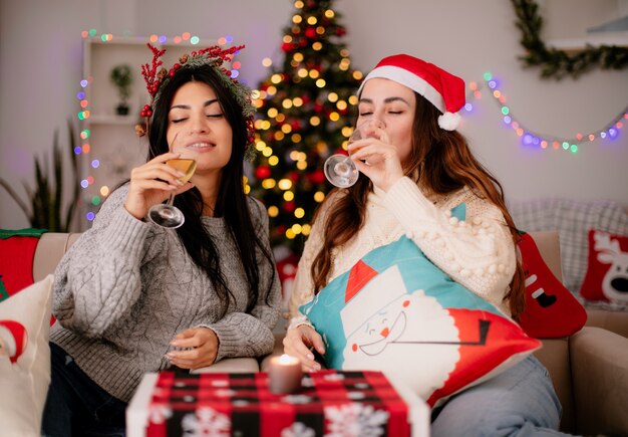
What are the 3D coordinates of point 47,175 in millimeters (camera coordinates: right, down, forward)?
(-1748, -283, 4145)

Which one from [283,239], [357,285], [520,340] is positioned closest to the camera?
[520,340]

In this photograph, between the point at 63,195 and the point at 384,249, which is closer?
the point at 384,249

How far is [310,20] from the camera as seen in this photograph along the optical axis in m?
4.03

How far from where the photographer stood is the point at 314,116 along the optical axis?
4.00 m

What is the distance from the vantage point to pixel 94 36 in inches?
173

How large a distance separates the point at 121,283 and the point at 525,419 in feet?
3.14

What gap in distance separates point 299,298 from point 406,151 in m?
0.56

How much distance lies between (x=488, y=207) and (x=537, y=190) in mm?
3201

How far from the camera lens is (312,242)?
202cm

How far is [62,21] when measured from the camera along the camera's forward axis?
4484 millimetres

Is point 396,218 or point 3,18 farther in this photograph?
point 3,18

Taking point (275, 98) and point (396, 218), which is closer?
point (396, 218)

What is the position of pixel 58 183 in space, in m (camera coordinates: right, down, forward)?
(-1.60, -0.22, 3.96)

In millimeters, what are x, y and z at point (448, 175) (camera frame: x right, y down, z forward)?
(408, -131, 1911)

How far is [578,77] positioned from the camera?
4.72 m

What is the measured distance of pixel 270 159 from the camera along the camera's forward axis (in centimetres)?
397

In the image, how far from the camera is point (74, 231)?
14.5 feet

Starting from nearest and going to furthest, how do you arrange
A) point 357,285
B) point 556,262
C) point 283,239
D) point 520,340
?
point 520,340
point 357,285
point 556,262
point 283,239

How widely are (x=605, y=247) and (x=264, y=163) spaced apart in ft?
6.97

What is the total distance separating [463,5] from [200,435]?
14.4ft

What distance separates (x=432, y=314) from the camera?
1406 mm

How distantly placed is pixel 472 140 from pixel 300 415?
13.3ft
